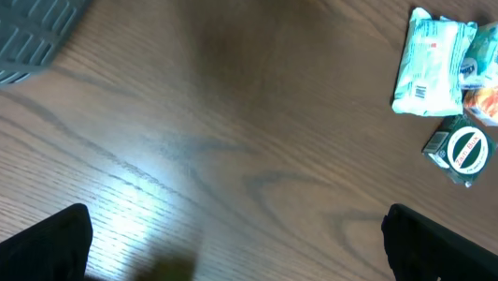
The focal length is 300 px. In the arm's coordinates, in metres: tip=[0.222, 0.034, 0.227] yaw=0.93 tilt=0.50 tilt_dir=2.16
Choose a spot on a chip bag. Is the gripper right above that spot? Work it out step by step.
Chip bag: pixel (429, 96)
Going straight down, the gripper lands at: (195, 148)
Offset right in the picture: about 0.263 m
Offset up in the picture: about 0.059 m
Picture right, in the arm's axes = (cos(yaw), sin(yaw)) = (cos(0.93), sin(0.93)) = (0.598, 0.802)
Picture up, in the arm's axes = (-sin(yaw), cos(yaw)) = (-0.802, 0.598)
Move = offset right * picture right + offset up * picture up = 0.263 * (0.598, 0.802) + 0.059 * (-0.802, 0.598) = (0.110, 0.246) m
Target = tip + move = (0.222, 0.034) + (0.110, 0.246) = (0.332, 0.280) m
Length of the move = sqrt(0.110^2 + 0.246^2) = 0.269 m
Lined up (within 0.02 m)? 0.269 >= 0.02, so no
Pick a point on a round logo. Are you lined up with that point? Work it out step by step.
Round logo: pixel (468, 142)
Going straight down, the gripper lands at: (195, 148)
Offset right in the picture: about 0.320 m
Offset up in the picture: about 0.006 m
Picture right, in the arm's axes = (cos(yaw), sin(yaw)) = (cos(0.93), sin(0.93)) = (0.598, 0.802)
Picture up, in the arm's axes = (-sin(yaw), cos(yaw)) = (-0.802, 0.598)
Move = offset right * picture right + offset up * picture up = 0.320 * (0.598, 0.802) + 0.006 * (-0.802, 0.598) = (0.187, 0.260) m
Target = tip + move = (0.222, 0.034) + (0.187, 0.260) = (0.409, 0.294) m
Length of the move = sqrt(0.187^2 + 0.260^2) = 0.320 m
Lined up (within 0.02 m)? 0.320 >= 0.02, so no
